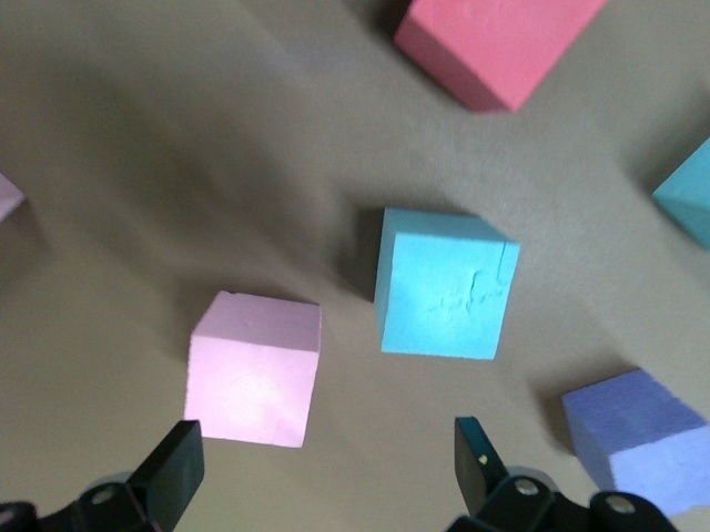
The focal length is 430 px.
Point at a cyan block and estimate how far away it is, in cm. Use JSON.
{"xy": [683, 193], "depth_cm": 23.3}
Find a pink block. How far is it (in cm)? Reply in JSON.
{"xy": [489, 50], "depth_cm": 17.2}
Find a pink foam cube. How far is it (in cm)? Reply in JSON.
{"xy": [255, 346], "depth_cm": 21.0}
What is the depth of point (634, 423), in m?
0.249
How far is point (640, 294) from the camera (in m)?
0.271
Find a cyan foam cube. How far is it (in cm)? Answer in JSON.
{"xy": [447, 265], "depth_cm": 20.2}
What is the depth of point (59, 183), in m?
0.236
